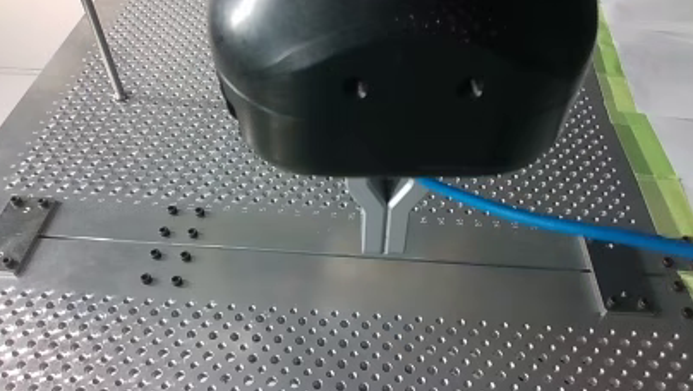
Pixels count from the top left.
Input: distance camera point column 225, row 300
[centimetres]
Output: 50.1 cm
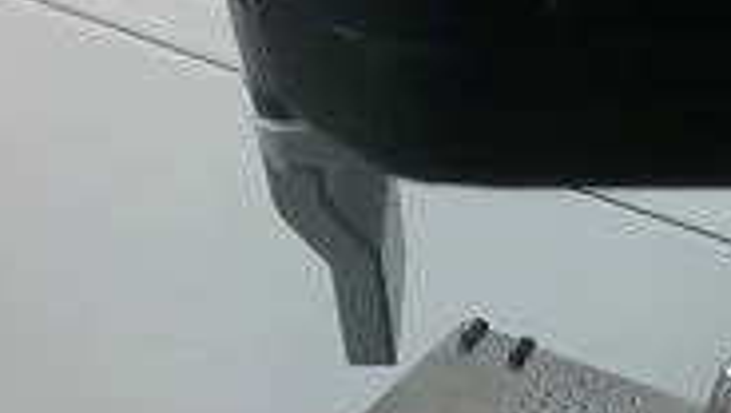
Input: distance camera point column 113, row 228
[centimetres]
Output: 135.0 cm
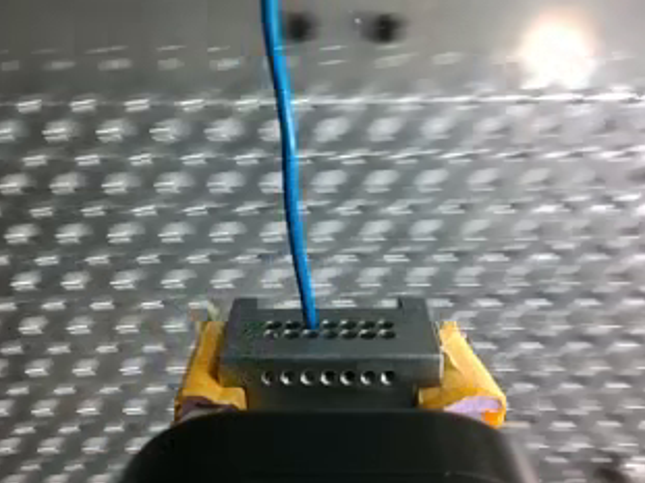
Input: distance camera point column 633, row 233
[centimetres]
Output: 25.1 cm
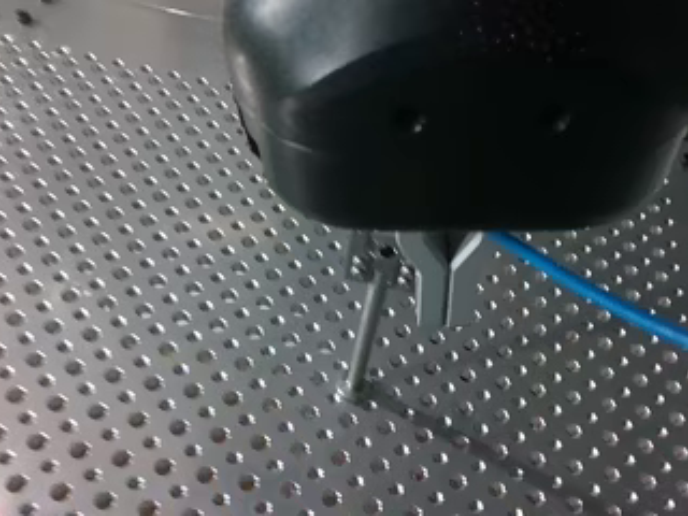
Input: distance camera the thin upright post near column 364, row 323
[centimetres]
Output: 29.1 cm
